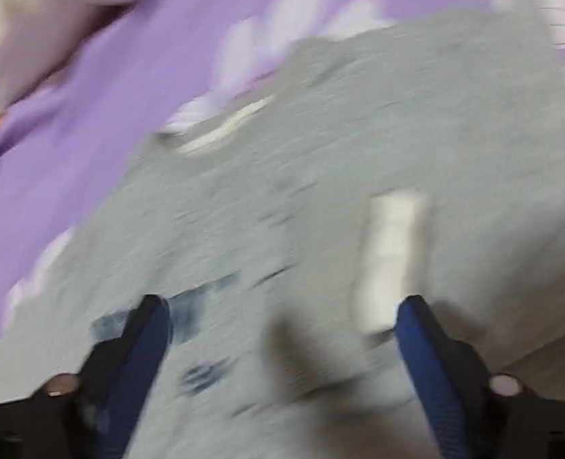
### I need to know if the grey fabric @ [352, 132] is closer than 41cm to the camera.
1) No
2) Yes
2) Yes

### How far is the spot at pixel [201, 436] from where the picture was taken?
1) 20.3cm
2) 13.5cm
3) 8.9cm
1) 20.3cm

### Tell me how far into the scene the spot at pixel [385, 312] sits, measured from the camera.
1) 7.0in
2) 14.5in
1) 7.0in

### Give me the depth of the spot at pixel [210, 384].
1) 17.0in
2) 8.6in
2) 8.6in

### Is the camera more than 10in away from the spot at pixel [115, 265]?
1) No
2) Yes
2) Yes

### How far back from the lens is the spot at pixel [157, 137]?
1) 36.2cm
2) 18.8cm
1) 36.2cm

